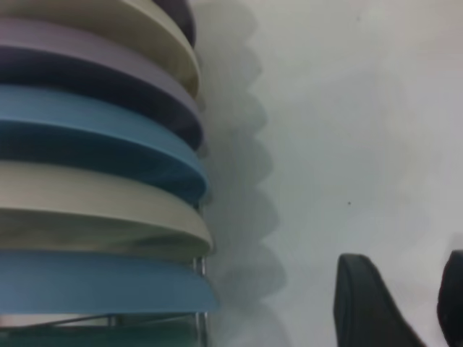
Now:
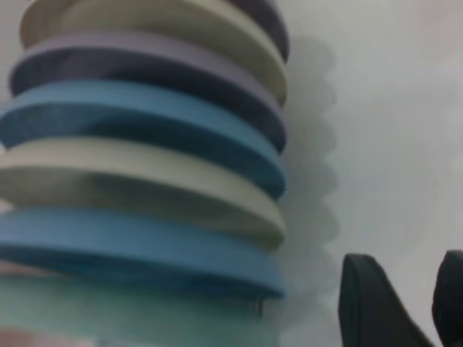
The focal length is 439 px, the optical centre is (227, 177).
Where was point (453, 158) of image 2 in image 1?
[389, 119]
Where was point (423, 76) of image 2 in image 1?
[348, 29]
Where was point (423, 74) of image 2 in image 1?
[348, 28]
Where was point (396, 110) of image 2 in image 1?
[324, 73]
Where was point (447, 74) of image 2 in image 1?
[374, 24]
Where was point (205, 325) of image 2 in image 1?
out of view
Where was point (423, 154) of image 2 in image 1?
[357, 118]
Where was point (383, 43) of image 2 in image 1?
out of view
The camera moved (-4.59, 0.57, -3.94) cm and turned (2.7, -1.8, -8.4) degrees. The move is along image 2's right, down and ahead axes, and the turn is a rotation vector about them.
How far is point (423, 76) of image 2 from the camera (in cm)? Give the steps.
Same point in image 1: (348, 29)
Lens distortion: small
Corrected for the turn = (348, 29) rotated by (-2.7, 1.8, 8.4) degrees = (380, 70)
Disparity in x = 380 − 423 = -43 px
Pixels from centre = 380 − 227 = 153 px
Depth = (focal length × move right − pixels from centre × move ahead) / disparity = (439 × (-4.59) − 153 × (-3.94)) / (-43) = (-2015.01 − (-602.82)) / (-43) = -1412.19 / (-43) = 32.8 cm
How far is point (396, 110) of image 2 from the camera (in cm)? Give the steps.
Same point in image 1: (324, 73)
Lens distortion: small
Corrected for the turn = (324, 73) rotated by (-2.7, 1.8, 8.4) degrees = (350, 110)
Disparity in x = 350 − 396 = -46 px
Pixels from centre = 350 − 227 = 123 px
Depth = (focal length × move right − pixels from centre × move ahead) / disparity = (439 × (-4.59) − 123 × (-3.94)) / (-46) = (-2015.01 − (-484.62)) / (-46) = -1530.39 / (-46) = 33.3 cm
